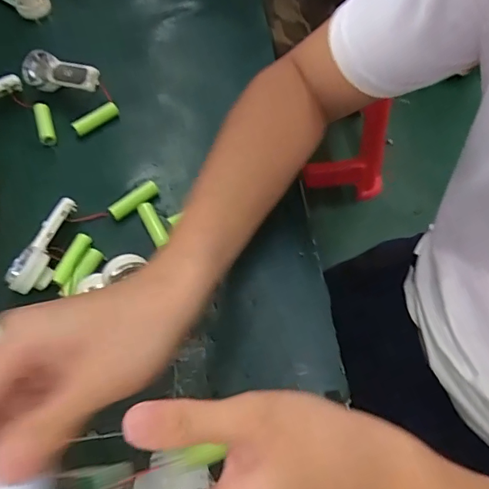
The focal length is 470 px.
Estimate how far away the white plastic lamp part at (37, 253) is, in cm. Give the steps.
Opposite edges: (76, 204), (10, 290)
Real size ≈ 9.6 cm
Apparent size = √((76 - 10)² + (290 - 204)²) = 108 px
Distance from the camera = focal length · real size / apparent size = 470 · 9.6 / 108 = 41.8 cm
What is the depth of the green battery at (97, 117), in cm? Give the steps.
Opposite edges: (75, 131), (117, 106)
Real size ≈ 5.2 cm
Apparent size = √((117 - 75)² + (131 - 106)²) = 49 px
Distance from the camera = focal length · real size / apparent size = 470 · 5.2 / 49 = 49.9 cm
